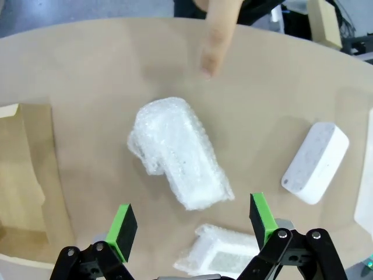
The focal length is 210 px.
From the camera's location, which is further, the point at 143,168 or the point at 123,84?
the point at 143,168

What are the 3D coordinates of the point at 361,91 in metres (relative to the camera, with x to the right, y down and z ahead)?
(0.397, -0.120, 0.359)

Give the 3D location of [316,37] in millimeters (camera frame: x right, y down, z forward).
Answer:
(839, -699, 1091)

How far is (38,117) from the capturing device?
9.50 inches

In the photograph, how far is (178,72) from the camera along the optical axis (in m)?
0.304

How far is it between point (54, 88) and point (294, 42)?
417mm

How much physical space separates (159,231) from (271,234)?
0.916ft

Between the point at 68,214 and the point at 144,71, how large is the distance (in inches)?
10.56

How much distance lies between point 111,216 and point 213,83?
0.884 feet

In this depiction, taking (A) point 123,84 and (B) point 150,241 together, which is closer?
(A) point 123,84

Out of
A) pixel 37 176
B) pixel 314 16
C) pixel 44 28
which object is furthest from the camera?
pixel 314 16

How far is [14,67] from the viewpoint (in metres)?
0.260

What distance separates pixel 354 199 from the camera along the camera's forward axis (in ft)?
1.299

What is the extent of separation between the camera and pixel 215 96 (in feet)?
1.040

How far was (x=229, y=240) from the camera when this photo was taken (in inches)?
11.96

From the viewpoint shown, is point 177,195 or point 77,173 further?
point 77,173

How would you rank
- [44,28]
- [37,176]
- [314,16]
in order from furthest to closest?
[314,16] → [44,28] → [37,176]

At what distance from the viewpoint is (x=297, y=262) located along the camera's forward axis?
8.4 cm

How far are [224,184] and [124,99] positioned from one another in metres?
0.186

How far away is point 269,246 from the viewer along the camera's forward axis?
0.084 meters

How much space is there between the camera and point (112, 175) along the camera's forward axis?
31.2cm

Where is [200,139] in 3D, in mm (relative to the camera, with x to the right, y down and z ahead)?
(14, -4, 243)

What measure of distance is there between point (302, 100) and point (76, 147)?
39.0 cm
